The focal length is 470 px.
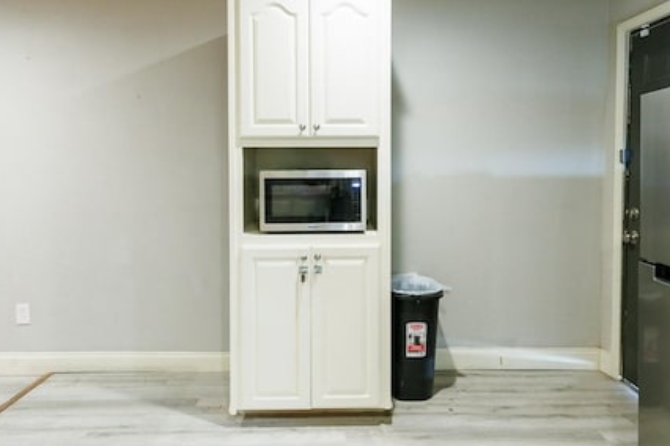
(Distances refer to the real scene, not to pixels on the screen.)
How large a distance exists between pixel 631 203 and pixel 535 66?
100 centimetres

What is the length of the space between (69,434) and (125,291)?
879 mm

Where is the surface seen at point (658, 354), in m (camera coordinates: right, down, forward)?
(1.00, 0.40, 1.51)

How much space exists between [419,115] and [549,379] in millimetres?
1805

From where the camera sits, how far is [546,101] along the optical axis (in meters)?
2.92

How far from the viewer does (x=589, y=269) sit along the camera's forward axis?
9.97 ft

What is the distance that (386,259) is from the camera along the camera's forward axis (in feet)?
7.79

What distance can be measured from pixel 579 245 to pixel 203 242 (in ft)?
7.81

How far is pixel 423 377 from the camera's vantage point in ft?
8.74

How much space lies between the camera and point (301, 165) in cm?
290

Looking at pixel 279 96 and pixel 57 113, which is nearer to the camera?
pixel 279 96

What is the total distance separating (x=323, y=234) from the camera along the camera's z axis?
8.07ft

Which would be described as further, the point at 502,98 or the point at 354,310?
the point at 502,98

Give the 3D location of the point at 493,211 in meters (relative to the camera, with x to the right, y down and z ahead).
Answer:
(1.00, -0.08, 3.00)

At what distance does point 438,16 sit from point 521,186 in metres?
1.19

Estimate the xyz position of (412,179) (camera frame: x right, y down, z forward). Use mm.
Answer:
(492, -282, 2973)

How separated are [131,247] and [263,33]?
1.62 meters

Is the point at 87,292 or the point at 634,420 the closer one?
the point at 634,420

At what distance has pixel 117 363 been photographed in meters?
3.06

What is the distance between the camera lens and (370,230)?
8.37 ft

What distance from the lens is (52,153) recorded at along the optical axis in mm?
2929
